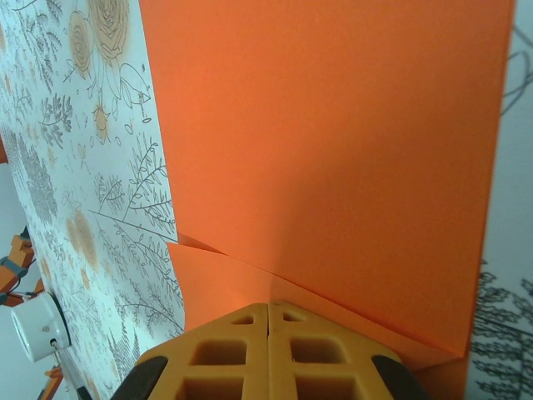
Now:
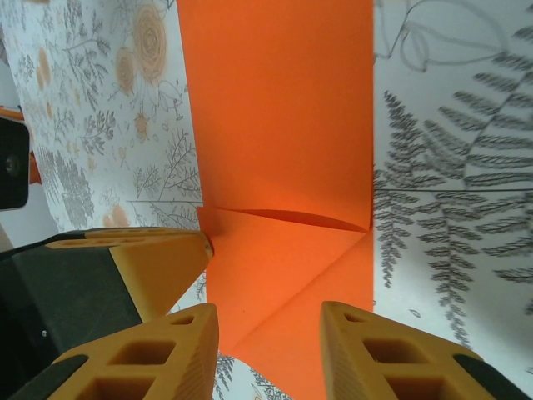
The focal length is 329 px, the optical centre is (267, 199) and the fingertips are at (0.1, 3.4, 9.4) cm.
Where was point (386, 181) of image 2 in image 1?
[517, 315]
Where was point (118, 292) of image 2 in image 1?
out of view
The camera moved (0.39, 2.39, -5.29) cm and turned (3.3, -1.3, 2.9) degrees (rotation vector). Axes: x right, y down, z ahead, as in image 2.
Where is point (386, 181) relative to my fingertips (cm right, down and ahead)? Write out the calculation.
Same point in image 1: (517, 315)
Lens distortion: small
Corrected for the turn = (517, 315) rotated by (-3.3, 1.3, -2.9) degrees = (541, 325)
Disparity in x = 541 - 386 = 155 px
Pixels from centre = 541 - 267 = 274 px
Depth = (focal length * move right - pixels from centre * move ahead) / disparity = (329 * 0.39 - 274 * (-5.29)) / 155 = (128.31 - (-1449.46)) / 155 = 1577.77 / 155 = 10.2 cm
Right of the camera = (x - centre x) * depth / focal length = (386 - 267) * 10.2 / 329 = 3.7 cm
Down from the camera = (y - centre y) * depth / focal length = (181 - 199) * 10.2 / 329 = -0.6 cm
Offset = (right, down, depth) - fingertips = (3.7, -0.6, 10.2) - (0.1, 3.4, 9.4) = (3.6, -4.0, 0.8) cm
Between the fingers? no
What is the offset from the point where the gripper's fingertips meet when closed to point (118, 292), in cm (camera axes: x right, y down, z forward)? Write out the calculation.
Same point in image 1: out of view, so can't triangulate
Estimated depth ~ 12.2 cm
Right of the camera = (x - centre x) * depth / focal length = (118 - 267) * 12.2 / 329 = -5.5 cm
Down from the camera = (y - centre y) * depth / focal length = (292 - 199) * 12.2 / 329 = 3.4 cm
Offset = (right, down, depth) - fingertips = (-5.5, 3.4, 12.2) - (0.1, 3.4, 9.4) = (-5.6, 0.0, 2.8) cm
Between the fingers? no
